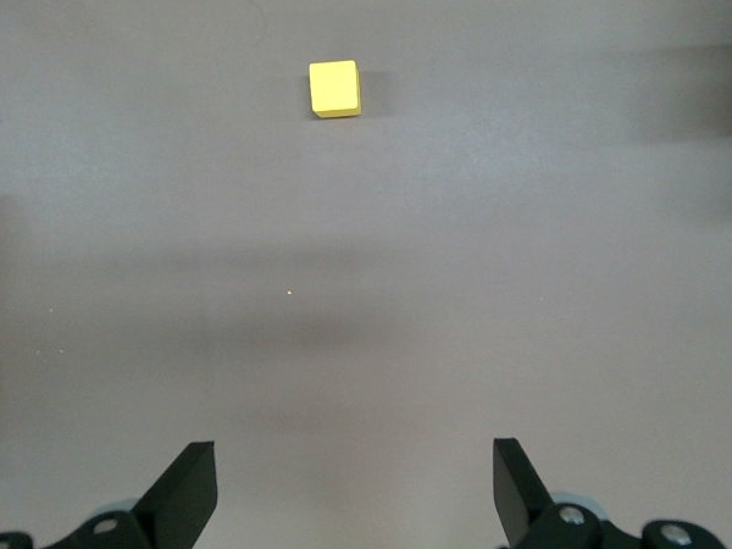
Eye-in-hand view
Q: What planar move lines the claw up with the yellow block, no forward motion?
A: Left: 3.9 cm; up: 21.7 cm
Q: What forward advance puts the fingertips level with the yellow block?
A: 36.5 cm
